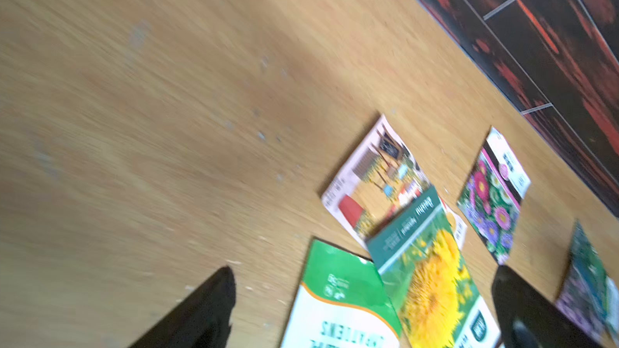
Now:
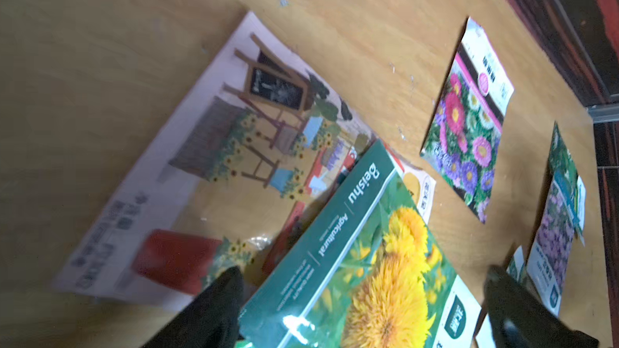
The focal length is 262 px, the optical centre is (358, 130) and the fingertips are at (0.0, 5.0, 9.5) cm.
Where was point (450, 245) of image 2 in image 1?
[476, 274]
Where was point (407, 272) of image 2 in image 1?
[445, 272]
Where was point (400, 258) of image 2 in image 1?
[442, 260]
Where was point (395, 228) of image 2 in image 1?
[440, 240]
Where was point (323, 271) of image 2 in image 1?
[403, 241]
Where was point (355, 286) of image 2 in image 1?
[417, 260]
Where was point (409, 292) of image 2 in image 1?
[446, 286]
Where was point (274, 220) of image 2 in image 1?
[382, 208]
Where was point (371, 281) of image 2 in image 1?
[425, 264]
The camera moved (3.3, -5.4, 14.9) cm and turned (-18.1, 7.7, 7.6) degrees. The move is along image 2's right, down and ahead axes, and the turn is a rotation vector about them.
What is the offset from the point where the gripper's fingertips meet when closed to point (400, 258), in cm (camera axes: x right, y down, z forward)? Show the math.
Match in image 1: (442, 260)
Lens distortion: small
Corrected for the turn = (442, 260) rotated by (18.1, -7.7, -7.6) degrees = (408, 157)
Disparity in y = 157 − 258 = -101 px
Pixels from centre = 157 − 130 = 27 px
Depth = (focal length × move down − pixels from centre × move ahead) ÷ disparity = (262 × (-5.4) − 27 × 14.9) ÷ (-101) = (-1414.8 − 402.3) ÷ (-101) = -1817.1 ÷ (-101) = 18.0 cm
Right of the camera ≈ 2.9 cm
Down from the camera ≈ 8.2 cm
From the fingertips = (right, down, depth) − fingertips = (2.9, 8.2, 18.0) − (0.0, 5.0, 9.5) = (2.9, 3.2, 8.5) cm
Would closing now pinch that exact spot? no
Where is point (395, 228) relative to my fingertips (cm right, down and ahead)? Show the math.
Match in image 1: (440, 240)
Lens distortion: small
Corrected for the turn = (440, 240) rotated by (18.1, -7.7, -7.6) degrees = (405, 141)
Disparity in y = 141 − 228 = -87 px
Pixels from centre = 141 − 130 = 11 px
Depth = (focal length × move down − pixels from centre × move ahead) ÷ disparity = (262 × (-5.4) − 11 × 14.9) ÷ (-87) = (-1414.8 − 163.9) ÷ (-87) = -1578.7 ÷ (-87) = 18.1 cm
Right of the camera ≈ 2.6 cm
Down from the camera ≈ 6.3 cm
From the fingertips = (right, down, depth) − fingertips = (2.6, 6.3, 18.1) − (0.0, 5.0, 9.5) = (2.6, 1.3, 8.6) cm
Would closing now pinch that exact spot? no
